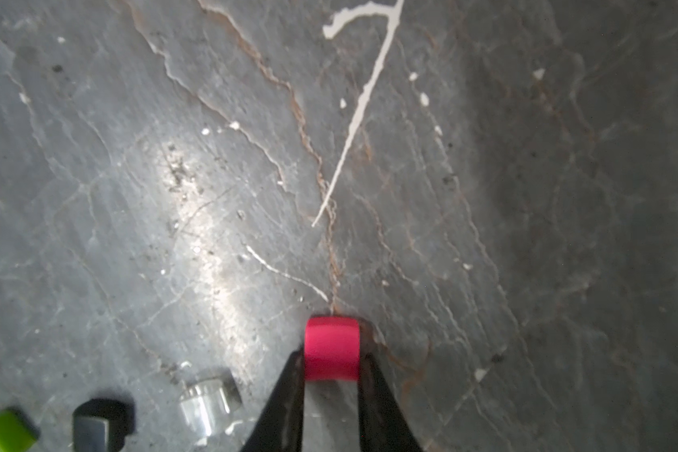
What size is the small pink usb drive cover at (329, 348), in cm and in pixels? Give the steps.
Real size ≈ 1.8 cm
Edges: (304, 348), (359, 349)
Apparent size = √((359 − 304)² + (349 − 348)²) = 55 px
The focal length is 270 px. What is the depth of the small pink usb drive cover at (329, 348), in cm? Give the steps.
Depth = focal length × real size ÷ apparent size = 270 × 1.8 ÷ 55 = 8.8 cm
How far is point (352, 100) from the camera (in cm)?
8.4
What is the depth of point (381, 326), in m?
0.094
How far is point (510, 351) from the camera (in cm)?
9.4
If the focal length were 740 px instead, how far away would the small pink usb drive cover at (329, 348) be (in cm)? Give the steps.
Depth = focal length × real size ÷ apparent size = 740 × 1.8 ÷ 55 = 24.2 cm
